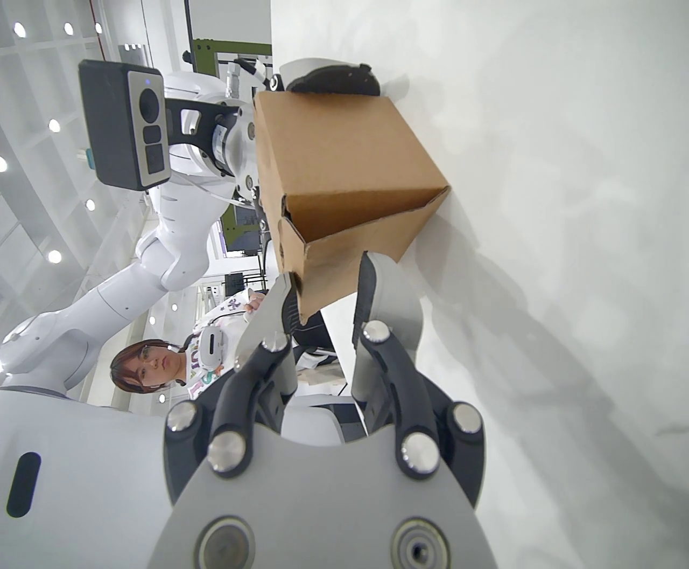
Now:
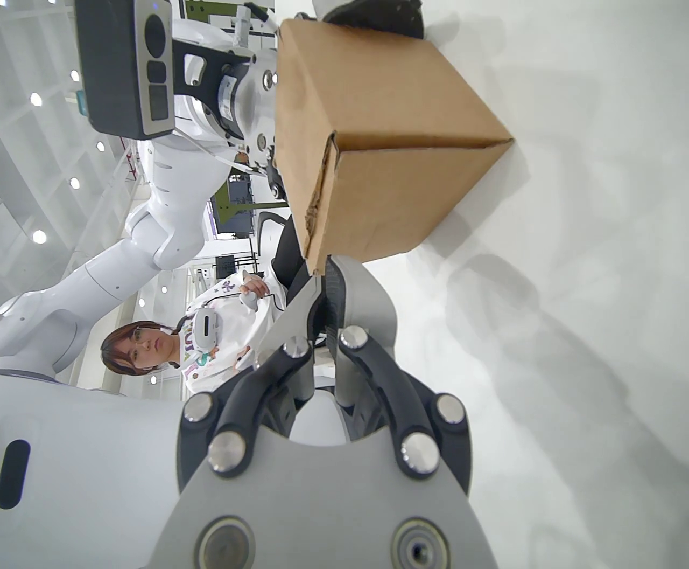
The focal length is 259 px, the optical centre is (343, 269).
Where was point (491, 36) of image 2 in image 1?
[432, 97]
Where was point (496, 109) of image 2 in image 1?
[439, 159]
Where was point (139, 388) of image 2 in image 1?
[148, 406]
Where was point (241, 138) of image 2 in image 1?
[233, 177]
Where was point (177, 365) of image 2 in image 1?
[184, 383]
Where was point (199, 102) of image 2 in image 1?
[196, 148]
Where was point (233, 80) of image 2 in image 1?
[224, 129]
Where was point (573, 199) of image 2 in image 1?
[498, 241]
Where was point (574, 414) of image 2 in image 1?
[516, 433]
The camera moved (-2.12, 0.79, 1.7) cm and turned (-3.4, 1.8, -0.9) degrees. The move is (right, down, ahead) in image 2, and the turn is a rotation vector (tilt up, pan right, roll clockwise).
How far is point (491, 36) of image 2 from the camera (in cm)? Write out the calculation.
In image 1: (432, 97)
Lens distortion: too large to triangulate
Depth ≈ 10.1 cm
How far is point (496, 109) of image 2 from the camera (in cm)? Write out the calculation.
In image 1: (439, 159)
Lens distortion: small
Corrected for the turn = (439, 159) rotated by (3.4, -1.8, 0.9) degrees = (434, 143)
Disparity in x = 434 - 496 = -62 px
Pixels from centre = 434 - 343 = 91 px
Depth = (focal length * move right - pixels from centre * move ahead) / disparity = (259 * (-2.12) - 91 * 1.7) / (-62) = (-549.08 - 154.7) / (-62) = -703.78 / (-62) = 11.4 cm
